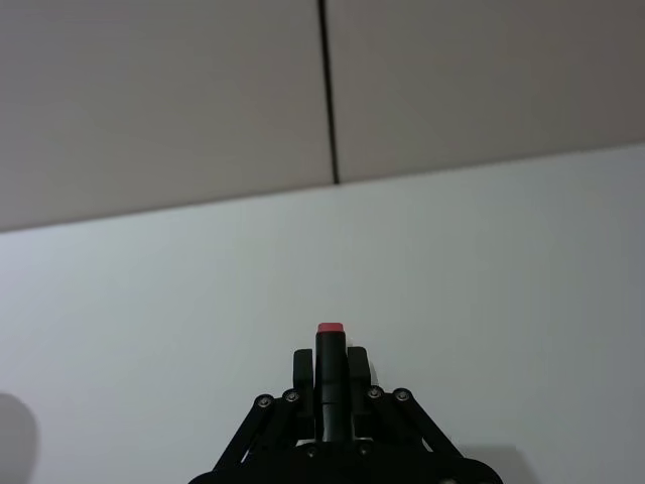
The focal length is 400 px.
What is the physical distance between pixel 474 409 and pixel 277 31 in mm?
230

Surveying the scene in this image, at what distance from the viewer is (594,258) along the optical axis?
0.251m

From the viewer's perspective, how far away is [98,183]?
286mm

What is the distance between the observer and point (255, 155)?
281mm

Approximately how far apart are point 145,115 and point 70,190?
9.3cm

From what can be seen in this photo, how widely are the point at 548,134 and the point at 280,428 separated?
28.4 centimetres

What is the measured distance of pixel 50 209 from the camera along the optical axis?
30.1cm

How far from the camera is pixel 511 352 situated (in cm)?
22.3

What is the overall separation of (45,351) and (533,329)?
29.3 centimetres

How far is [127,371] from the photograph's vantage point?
0.750 feet

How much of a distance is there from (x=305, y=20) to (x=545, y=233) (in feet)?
0.660

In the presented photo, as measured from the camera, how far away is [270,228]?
0.279 meters

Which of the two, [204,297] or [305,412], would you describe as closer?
[305,412]

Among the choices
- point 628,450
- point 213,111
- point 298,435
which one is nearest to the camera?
point 298,435

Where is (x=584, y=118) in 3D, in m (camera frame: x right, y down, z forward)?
(0.192, -0.090, 0.285)

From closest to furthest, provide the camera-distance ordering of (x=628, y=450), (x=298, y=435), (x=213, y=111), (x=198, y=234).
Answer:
(x=298, y=435), (x=628, y=450), (x=213, y=111), (x=198, y=234)

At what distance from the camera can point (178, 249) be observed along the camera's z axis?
0.277 meters

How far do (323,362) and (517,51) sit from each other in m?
0.220

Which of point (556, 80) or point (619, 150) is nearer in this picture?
point (556, 80)

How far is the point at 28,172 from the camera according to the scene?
10.79 inches

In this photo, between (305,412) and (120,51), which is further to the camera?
(120,51)

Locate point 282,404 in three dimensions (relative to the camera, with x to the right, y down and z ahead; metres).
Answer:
(-0.013, 0.058, 0.141)

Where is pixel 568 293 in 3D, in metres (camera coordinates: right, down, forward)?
(0.152, 0.031, 0.239)
